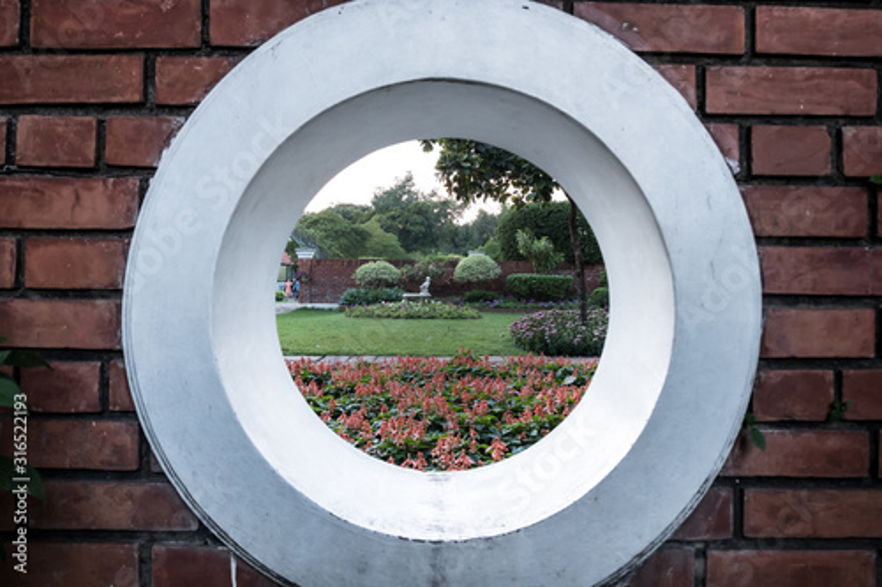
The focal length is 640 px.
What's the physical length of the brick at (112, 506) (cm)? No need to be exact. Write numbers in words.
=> Twenty centimetres
